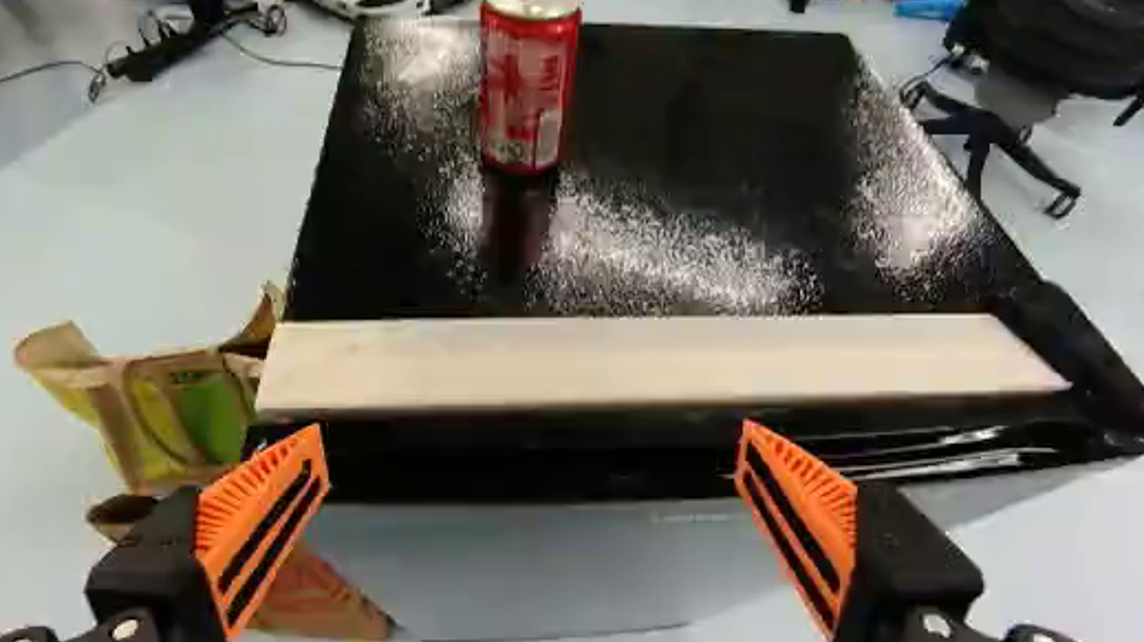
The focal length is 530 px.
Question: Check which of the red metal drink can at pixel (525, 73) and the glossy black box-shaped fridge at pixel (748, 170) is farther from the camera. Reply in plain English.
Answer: When the red metal drink can at pixel (525, 73) and the glossy black box-shaped fridge at pixel (748, 170) are compared by camera distance, the farther is the glossy black box-shaped fridge.

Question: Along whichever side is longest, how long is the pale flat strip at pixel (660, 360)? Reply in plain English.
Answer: The span of the pale flat strip at pixel (660, 360) along its longest direction is 427 millimeters.

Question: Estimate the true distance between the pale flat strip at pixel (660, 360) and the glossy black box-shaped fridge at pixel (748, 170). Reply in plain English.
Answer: The Euclidean distance from the pale flat strip at pixel (660, 360) to the glossy black box-shaped fridge at pixel (748, 170) measures 192 millimeters.

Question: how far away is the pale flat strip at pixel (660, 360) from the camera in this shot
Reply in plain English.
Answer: Relative to the camera, the pale flat strip at pixel (660, 360) sits at a depth of 278 millimeters.

